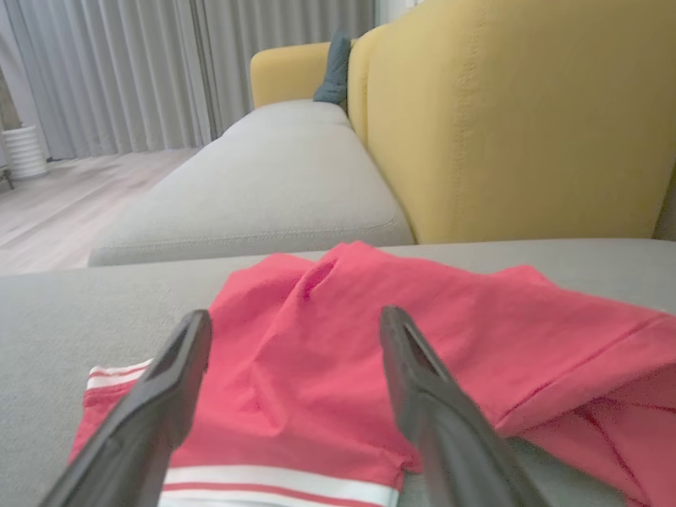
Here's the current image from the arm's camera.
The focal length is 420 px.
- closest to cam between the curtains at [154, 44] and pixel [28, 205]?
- pixel [28, 205]
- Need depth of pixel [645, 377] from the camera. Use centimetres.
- 21 cm
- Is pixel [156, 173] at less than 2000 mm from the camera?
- no
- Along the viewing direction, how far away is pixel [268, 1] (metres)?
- 3.40 m
